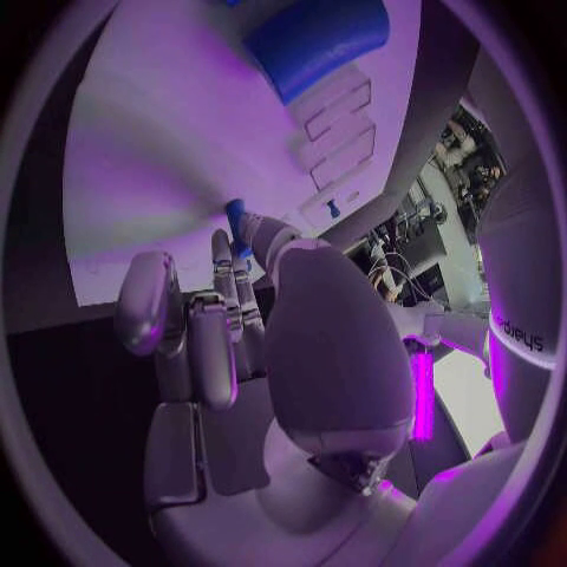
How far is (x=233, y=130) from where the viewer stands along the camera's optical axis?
82 millimetres

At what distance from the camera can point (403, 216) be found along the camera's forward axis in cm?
113.0

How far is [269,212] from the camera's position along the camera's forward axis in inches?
7.32

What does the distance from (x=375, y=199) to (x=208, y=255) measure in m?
0.362

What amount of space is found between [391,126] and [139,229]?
27.1 centimetres

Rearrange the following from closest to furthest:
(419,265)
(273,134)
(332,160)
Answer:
1. (273,134)
2. (332,160)
3. (419,265)

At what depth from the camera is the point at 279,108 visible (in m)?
0.080

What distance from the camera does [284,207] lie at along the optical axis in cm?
19.0

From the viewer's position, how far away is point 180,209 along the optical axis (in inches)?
4.48

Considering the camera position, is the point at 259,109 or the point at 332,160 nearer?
the point at 259,109

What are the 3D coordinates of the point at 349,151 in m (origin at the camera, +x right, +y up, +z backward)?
(0.064, 0.096, -0.118)

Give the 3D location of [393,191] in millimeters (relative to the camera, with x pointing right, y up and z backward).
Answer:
(301, 191, -326)

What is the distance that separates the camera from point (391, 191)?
31.7 centimetres

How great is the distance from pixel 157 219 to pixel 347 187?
232mm

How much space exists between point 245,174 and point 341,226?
0.331 metres

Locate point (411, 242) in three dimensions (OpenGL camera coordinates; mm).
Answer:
(1282, 309, -1200)

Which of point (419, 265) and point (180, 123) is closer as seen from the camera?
point (180, 123)

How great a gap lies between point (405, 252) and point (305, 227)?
1546 mm

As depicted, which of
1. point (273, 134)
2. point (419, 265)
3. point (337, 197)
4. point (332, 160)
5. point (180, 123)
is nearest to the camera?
point (180, 123)

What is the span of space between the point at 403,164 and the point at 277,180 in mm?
267

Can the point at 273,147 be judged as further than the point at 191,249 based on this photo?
No

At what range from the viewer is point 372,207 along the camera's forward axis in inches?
14.15

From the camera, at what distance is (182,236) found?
14.3 cm
